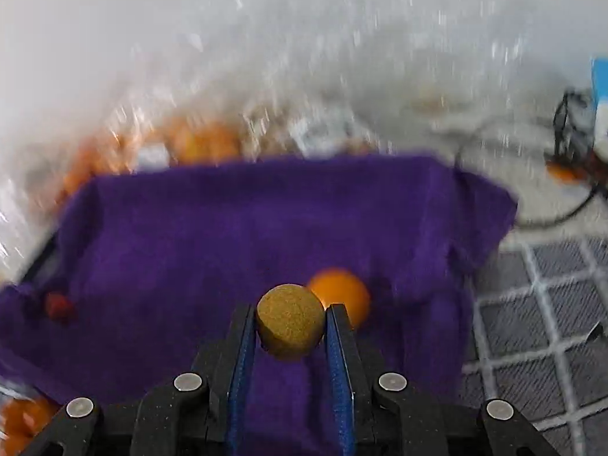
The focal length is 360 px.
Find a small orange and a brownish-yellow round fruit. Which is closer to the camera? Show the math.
Small orange: pixel (341, 293), depth ≈ 17.1 cm
Brownish-yellow round fruit: pixel (290, 322), depth ≈ 10.9 cm
Compare the depths: 10.9 < 17.1
Answer: brownish-yellow round fruit
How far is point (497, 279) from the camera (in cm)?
18.1
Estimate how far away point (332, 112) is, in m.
0.27
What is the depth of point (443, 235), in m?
0.17
